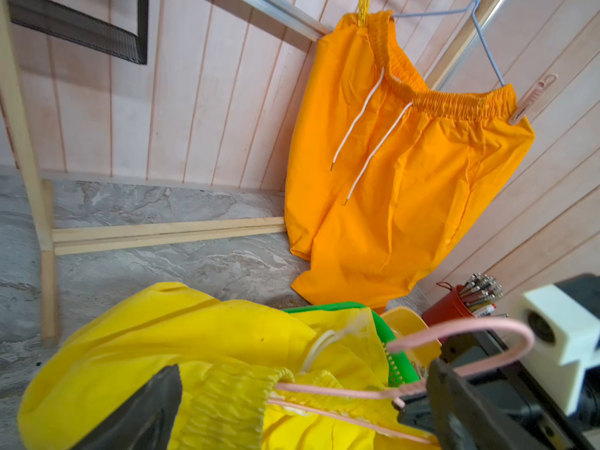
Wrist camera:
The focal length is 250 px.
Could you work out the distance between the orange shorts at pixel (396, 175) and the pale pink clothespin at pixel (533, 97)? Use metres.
0.213
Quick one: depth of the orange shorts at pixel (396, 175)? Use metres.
0.492
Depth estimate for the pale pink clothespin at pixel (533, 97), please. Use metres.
0.362
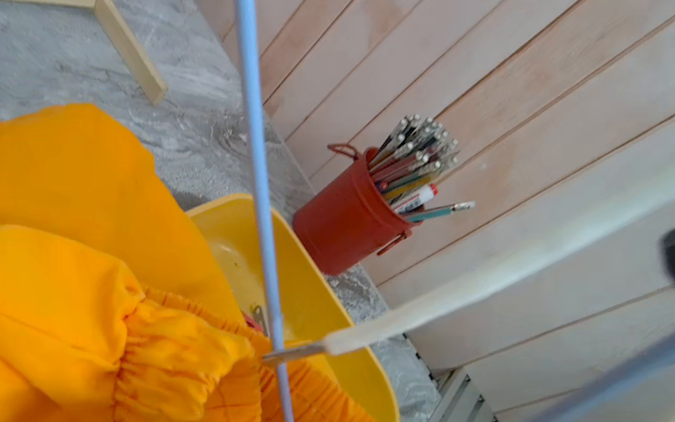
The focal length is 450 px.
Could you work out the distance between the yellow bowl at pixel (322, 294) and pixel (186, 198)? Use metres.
0.161
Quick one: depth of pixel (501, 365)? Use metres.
0.659
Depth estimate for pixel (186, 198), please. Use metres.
0.438
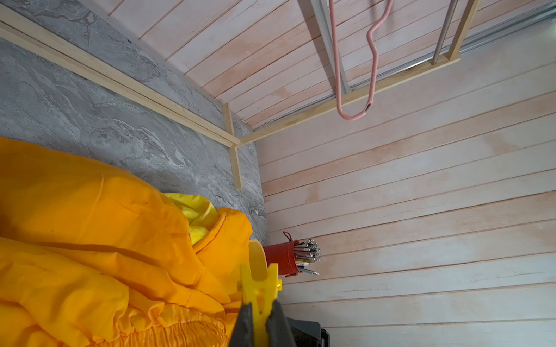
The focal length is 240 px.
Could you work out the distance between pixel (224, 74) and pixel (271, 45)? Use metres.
0.151
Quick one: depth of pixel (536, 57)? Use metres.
0.736
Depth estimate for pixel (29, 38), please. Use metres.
0.290
